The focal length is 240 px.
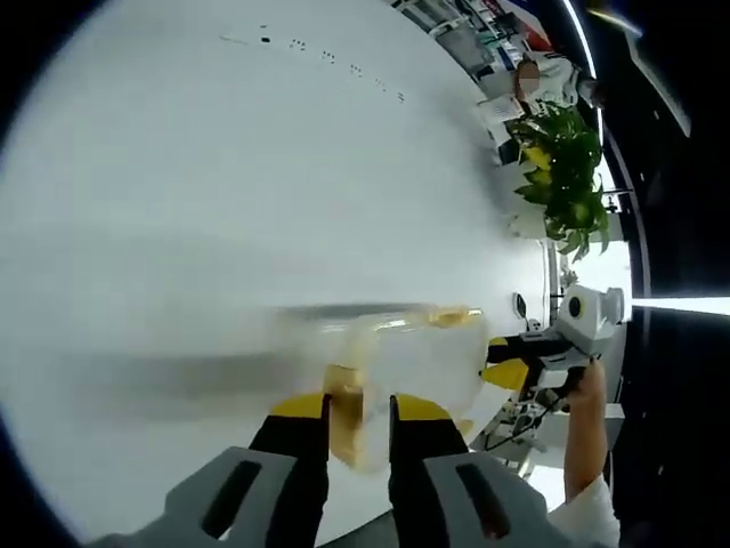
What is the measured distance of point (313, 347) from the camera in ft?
0.594

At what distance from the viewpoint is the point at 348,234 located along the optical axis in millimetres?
208

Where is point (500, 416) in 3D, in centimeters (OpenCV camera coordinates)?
(171.8, 164.5, 228.4)

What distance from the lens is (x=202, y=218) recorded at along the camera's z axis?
0.429ft

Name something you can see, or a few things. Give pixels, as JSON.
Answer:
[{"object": "clear container", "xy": [398, 354]}]

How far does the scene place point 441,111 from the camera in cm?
36.5

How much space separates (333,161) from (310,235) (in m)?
0.077

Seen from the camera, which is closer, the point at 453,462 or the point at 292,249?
the point at 453,462

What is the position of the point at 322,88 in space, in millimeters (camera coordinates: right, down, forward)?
(-41, -206, 193)

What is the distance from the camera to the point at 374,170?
233 millimetres

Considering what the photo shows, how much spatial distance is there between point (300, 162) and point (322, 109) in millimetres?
75

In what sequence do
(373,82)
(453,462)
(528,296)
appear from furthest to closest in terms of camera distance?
1. (528,296)
2. (373,82)
3. (453,462)

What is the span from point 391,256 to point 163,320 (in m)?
0.208

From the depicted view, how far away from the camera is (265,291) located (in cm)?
15.9

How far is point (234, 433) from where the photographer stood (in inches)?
5.21

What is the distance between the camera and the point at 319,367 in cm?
18.4

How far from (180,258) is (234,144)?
93 millimetres

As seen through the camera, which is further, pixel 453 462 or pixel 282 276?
pixel 282 276
